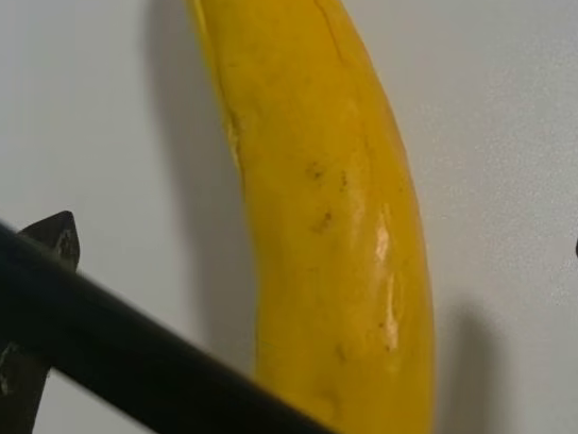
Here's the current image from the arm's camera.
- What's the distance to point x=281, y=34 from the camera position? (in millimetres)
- 137 mm
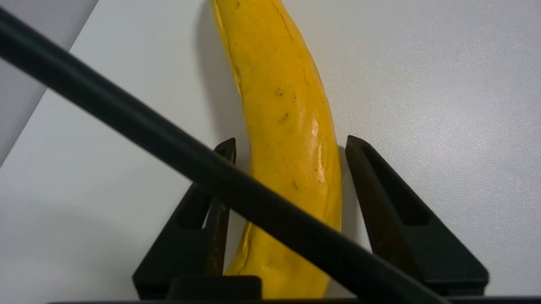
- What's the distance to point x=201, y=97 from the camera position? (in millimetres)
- 149 mm
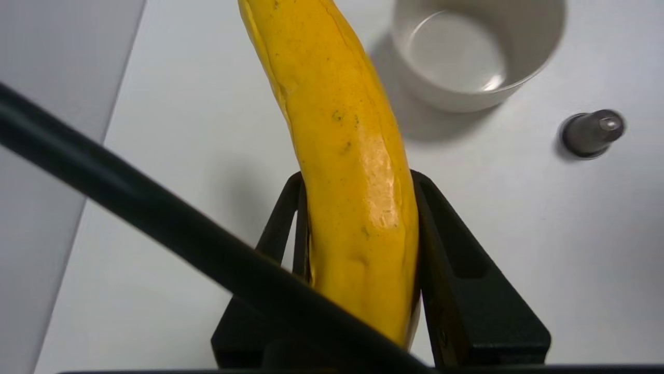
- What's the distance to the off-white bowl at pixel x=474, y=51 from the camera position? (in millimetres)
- 278 mm
